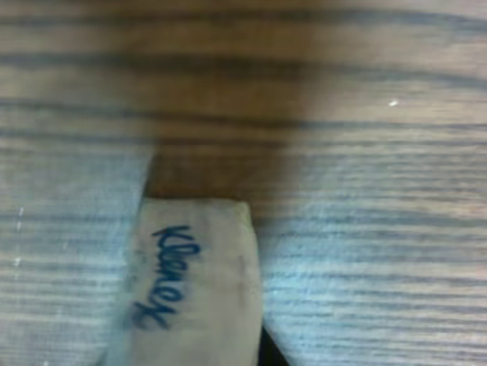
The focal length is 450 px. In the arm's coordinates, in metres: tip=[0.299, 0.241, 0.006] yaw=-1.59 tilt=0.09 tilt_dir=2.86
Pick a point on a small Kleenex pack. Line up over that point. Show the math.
Small Kleenex pack: pixel (191, 297)
Where the gripper would land: (208, 291)
Error right in the image: about -0.001 m
Error up in the image: about 0.025 m
Image right, in the arm's axes = (cos(yaw), sin(yaw)) = (cos(-1.59), sin(-1.59)) = (-0.019, -1.000)
Image up, in the arm's axes = (-sin(yaw), cos(yaw)) = (1.000, -0.019)
Move = error right * image right + error up * image up = -0.001 * (-0.019, -1.000) + 0.025 * (1.000, -0.019) = (0.025, 0.001) m
Goal = tip + move = (0.299, 0.241) + (0.025, 0.001) = (0.324, 0.242) m
Length of the move = sqrt(0.025^2 + 0.001^2) = 0.025 m
Lined up to begin with (within 0.02 m)? 0.025 >= 0.02, so no
